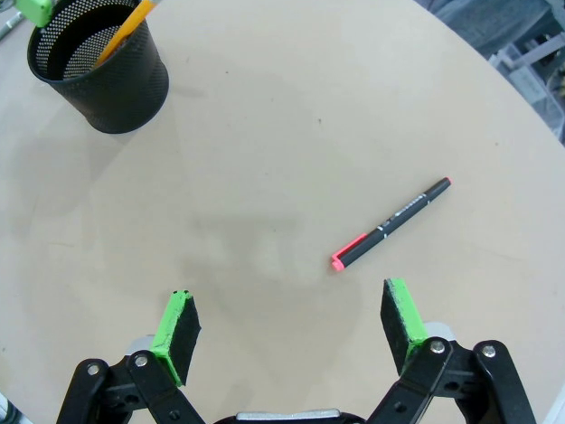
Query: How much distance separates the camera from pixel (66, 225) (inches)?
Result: I'd say 8.9 inches.
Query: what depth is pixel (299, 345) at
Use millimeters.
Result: Maybe 239 millimeters.
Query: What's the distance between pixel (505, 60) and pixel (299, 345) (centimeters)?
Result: About 155.9 centimeters.
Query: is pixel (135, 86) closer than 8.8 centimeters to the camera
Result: No
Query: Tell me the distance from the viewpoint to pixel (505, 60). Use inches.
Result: The depth is 44.6 inches.
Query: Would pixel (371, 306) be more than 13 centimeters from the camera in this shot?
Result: Yes
